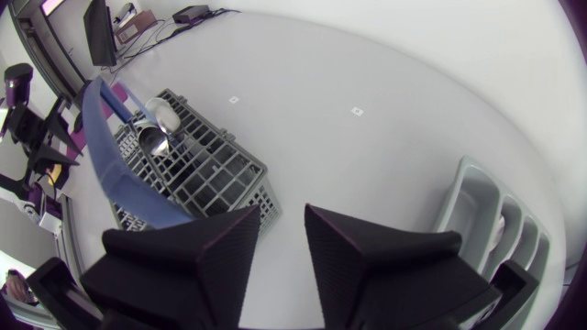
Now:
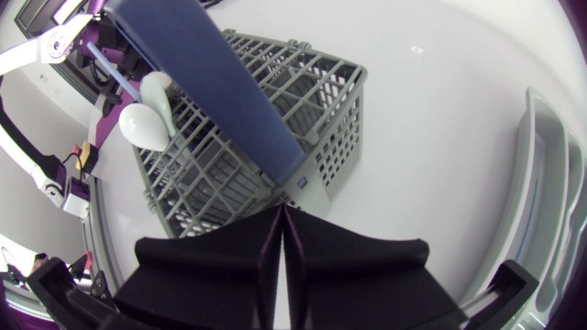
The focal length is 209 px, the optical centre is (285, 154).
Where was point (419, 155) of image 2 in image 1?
hidden
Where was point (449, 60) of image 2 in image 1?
[388, 122]
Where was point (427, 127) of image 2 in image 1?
[344, 193]
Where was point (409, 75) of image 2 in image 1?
[340, 139]
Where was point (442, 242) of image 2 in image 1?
hidden
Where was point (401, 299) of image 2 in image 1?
on the gripper
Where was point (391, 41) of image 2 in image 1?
[333, 100]
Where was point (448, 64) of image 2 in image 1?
[386, 126]
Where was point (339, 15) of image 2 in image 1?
[294, 64]
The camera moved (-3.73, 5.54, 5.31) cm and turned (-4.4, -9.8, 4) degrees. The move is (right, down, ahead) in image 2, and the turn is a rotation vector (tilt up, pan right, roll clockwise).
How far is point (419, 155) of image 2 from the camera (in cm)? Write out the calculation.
Match in image 1: hidden, so can't triangulate
Depth ~ 18.7 cm
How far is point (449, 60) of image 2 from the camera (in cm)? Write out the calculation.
Match in image 1: (388, 122)
Lens distortion: too large to triangulate
Depth ~ 22.4 cm
